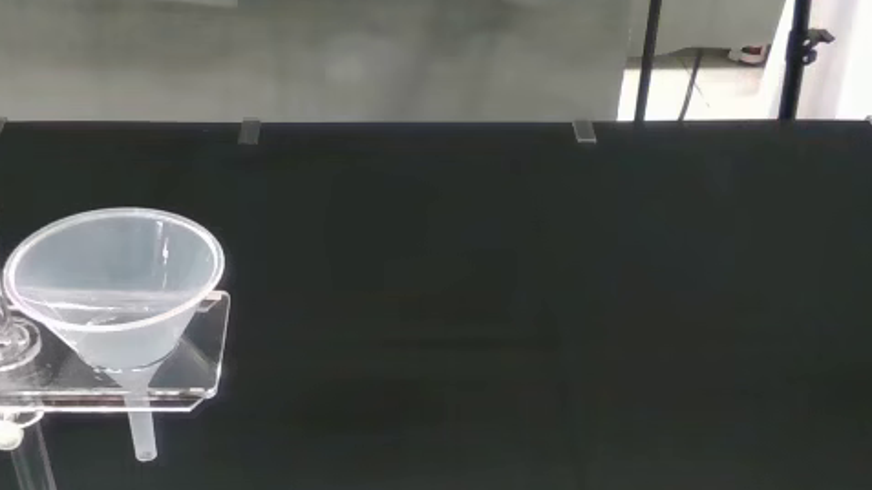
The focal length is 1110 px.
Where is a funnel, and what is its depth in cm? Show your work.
Pixel: (114, 278)
Endpoints: (80, 356), (218, 246)
Apparent span = √((218 - 80)² + (356 - 246)²) = 176 px
True span ≈ 7.6 cm
Depth = focal length · true span / apparent span = 1110 · 7.6 / 176 = 47.9 cm
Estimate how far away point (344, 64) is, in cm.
137.3
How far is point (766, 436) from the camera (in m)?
0.73
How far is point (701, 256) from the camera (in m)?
0.89
